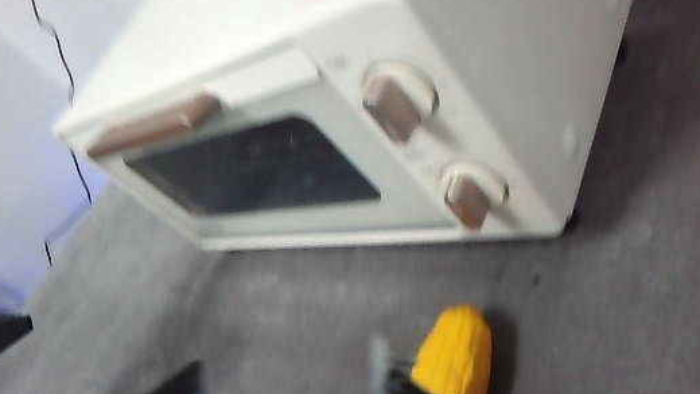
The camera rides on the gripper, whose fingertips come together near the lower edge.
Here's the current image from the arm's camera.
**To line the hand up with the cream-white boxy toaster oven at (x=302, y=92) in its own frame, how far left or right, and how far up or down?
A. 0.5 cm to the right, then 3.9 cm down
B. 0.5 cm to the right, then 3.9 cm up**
B. 0.5 cm to the right, then 3.9 cm up

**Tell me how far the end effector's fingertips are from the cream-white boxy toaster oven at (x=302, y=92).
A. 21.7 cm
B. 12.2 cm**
A. 21.7 cm

